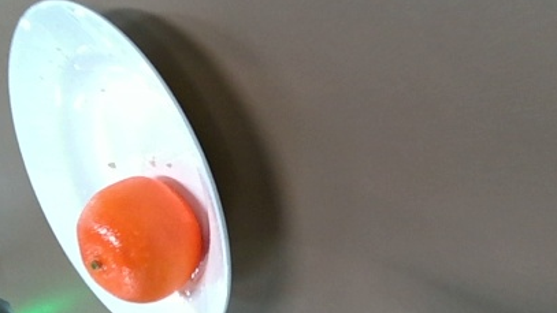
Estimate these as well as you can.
What's the depth of the orange seen at (140, 235) in this frame?
=> 28.4 cm
Is the orange seen at (140, 235)'s width bigger than 13 cm?
=> nope
what is distance of the plate seen at (100, 122) to the camera
=> 35.5 cm
